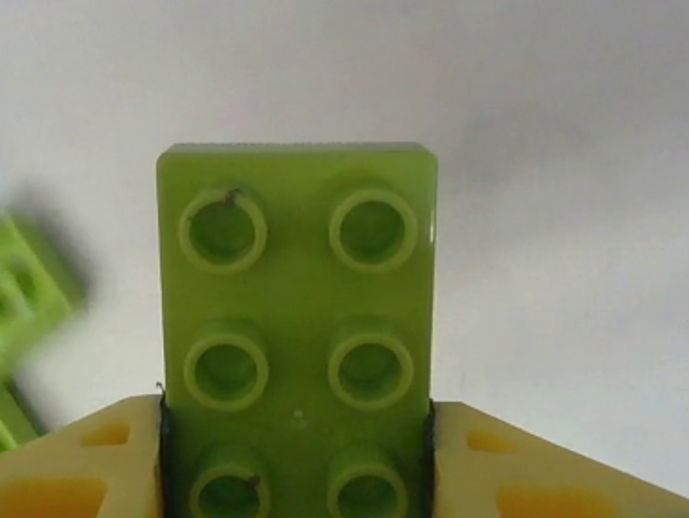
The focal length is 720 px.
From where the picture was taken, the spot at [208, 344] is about 3 inches away.
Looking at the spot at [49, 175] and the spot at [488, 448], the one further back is the spot at [49, 175].
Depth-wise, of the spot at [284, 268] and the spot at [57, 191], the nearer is the spot at [284, 268].
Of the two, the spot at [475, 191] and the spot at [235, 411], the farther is the spot at [475, 191].
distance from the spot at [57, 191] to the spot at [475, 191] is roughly 4 inches
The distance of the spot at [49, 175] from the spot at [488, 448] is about 6 inches.
